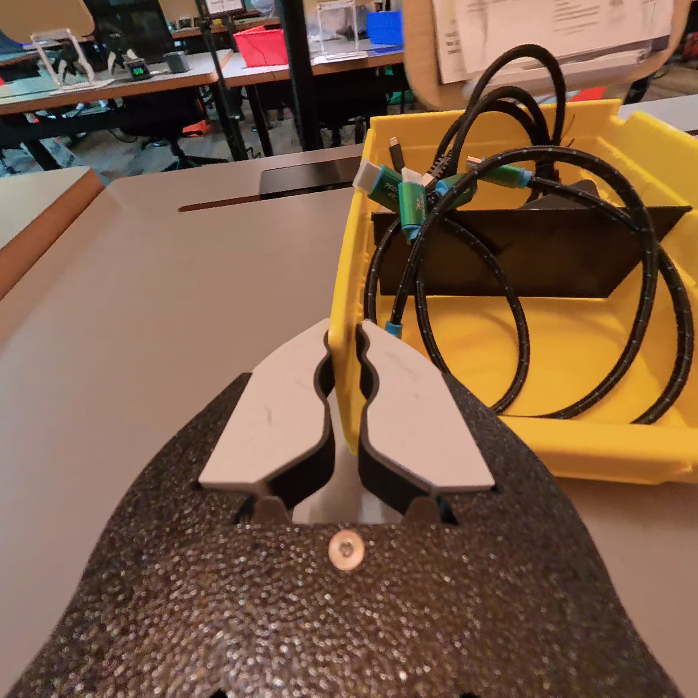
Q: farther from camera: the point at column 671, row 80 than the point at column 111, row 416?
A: yes
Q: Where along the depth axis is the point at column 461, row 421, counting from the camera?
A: Roughly 78mm.
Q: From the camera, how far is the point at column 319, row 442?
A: Looks like 72mm.
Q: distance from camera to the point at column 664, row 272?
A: Maybe 174mm.
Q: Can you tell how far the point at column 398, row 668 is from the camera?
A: I'd say 38mm.
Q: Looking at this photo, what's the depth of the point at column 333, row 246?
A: 331mm from the camera.
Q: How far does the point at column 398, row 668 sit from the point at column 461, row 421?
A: Roughly 51mm in a straight line.
